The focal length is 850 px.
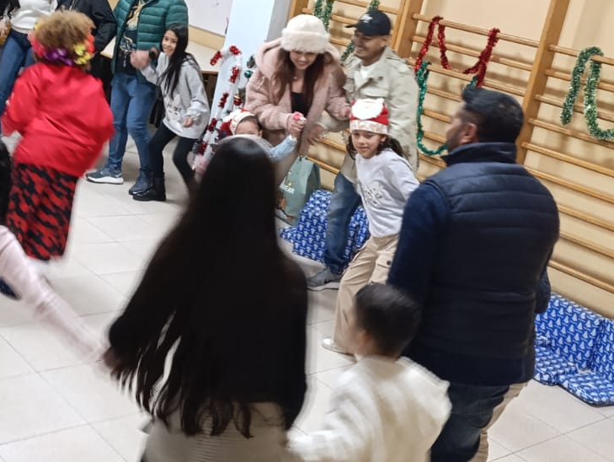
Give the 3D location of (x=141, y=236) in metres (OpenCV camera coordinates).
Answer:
(-0.97, 0.03, 4.96)

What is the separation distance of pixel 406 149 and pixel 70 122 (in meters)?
1.72

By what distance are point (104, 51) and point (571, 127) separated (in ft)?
11.4

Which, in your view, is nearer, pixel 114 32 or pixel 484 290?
pixel 484 290

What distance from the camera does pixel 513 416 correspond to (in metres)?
4.10

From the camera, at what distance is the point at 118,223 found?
5066mm

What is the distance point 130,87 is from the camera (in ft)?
18.6

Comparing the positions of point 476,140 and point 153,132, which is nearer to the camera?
point 476,140

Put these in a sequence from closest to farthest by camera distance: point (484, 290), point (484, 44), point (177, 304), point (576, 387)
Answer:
1. point (177, 304)
2. point (484, 290)
3. point (576, 387)
4. point (484, 44)

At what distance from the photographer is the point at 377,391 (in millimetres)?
1973

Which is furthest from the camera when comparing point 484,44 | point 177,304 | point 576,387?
point 484,44

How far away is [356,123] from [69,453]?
1.73m

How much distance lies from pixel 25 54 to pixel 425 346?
4236 millimetres

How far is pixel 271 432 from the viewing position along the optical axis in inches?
70.3

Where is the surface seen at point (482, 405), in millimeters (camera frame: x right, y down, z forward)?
(448, 451, 2431)

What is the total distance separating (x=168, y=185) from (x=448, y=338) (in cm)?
408

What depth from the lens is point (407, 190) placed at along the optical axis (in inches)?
142

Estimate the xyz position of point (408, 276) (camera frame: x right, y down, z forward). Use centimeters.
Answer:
(25, 11, 223)

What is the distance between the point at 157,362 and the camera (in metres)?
1.75

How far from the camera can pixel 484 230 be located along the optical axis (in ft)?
7.30

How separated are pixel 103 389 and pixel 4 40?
3448 mm

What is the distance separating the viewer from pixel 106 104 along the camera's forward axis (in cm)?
341

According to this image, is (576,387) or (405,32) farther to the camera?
(405,32)
